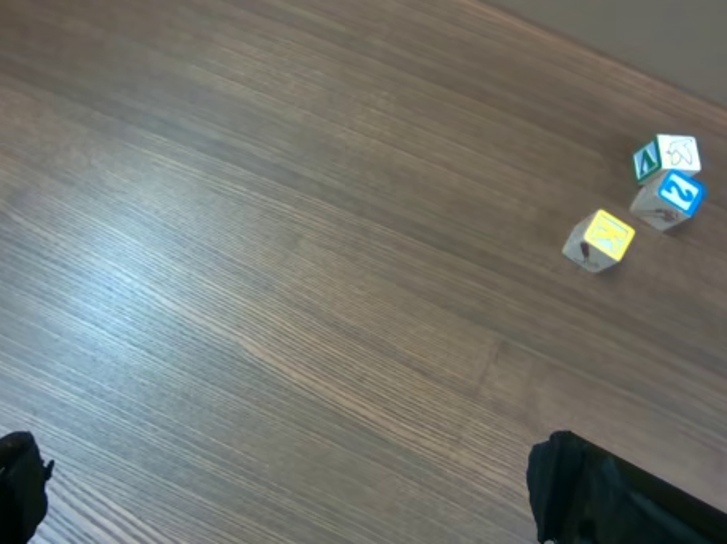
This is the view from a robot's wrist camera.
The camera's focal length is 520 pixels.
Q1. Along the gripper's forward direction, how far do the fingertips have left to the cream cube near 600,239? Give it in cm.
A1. ~27.5 cm

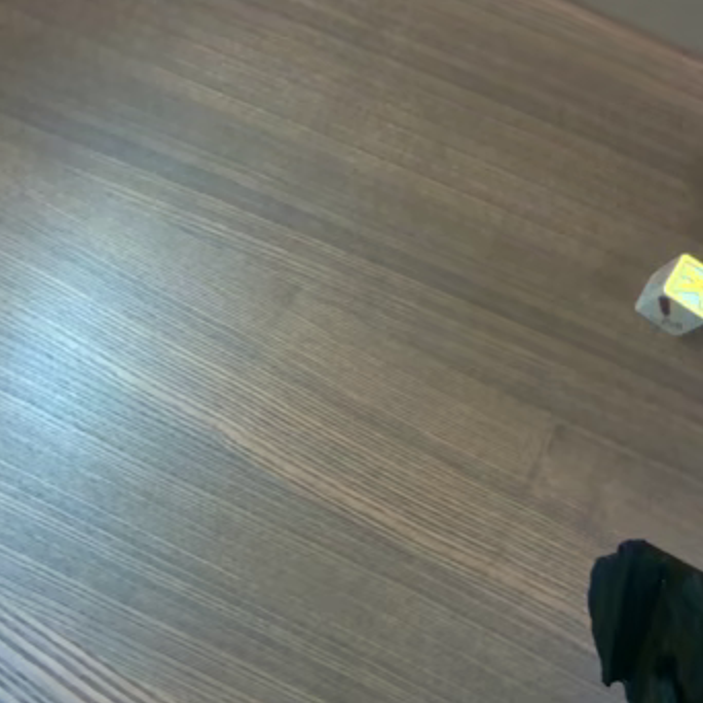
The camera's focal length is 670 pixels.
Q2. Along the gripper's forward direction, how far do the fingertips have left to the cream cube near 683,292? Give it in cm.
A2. ~27.4 cm

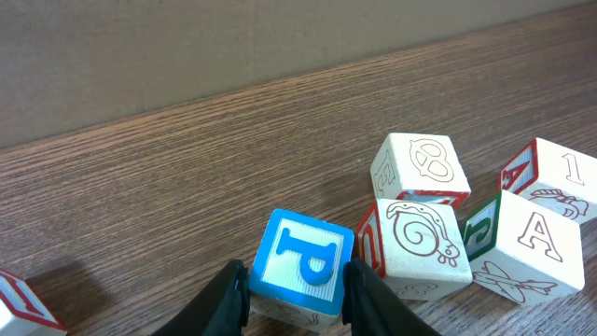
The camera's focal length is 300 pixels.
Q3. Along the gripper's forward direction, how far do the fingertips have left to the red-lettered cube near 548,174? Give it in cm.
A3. ~5.0 cm

